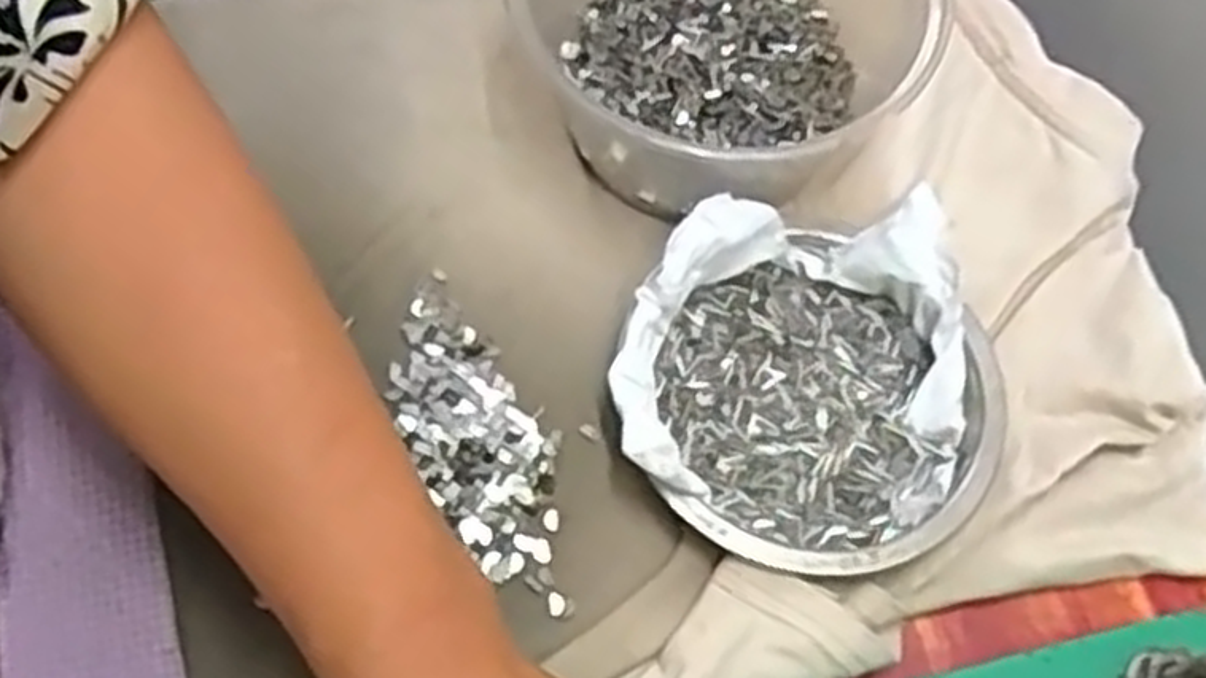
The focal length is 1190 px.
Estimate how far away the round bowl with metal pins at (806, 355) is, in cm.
37.9
